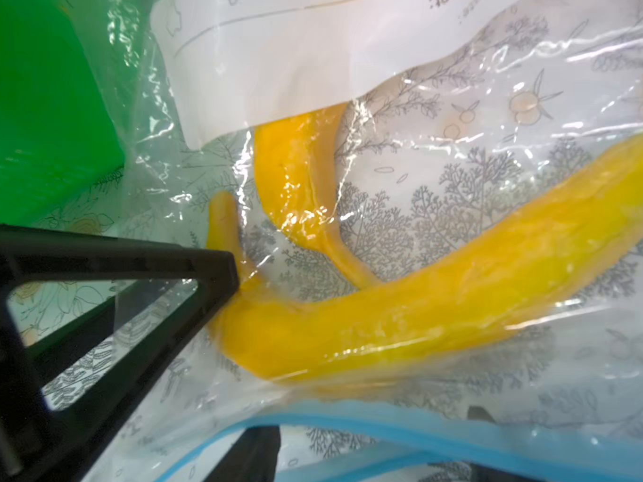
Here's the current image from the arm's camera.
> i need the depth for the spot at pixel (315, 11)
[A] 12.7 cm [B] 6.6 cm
[A]
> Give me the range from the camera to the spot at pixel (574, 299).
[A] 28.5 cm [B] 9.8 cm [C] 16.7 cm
[B]
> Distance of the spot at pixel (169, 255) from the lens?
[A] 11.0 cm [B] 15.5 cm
[A]
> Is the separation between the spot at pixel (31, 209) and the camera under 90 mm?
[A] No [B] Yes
[A]
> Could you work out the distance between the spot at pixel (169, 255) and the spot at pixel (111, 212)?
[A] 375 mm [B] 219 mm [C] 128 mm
[C]
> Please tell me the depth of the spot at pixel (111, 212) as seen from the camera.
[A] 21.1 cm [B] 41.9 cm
[A]
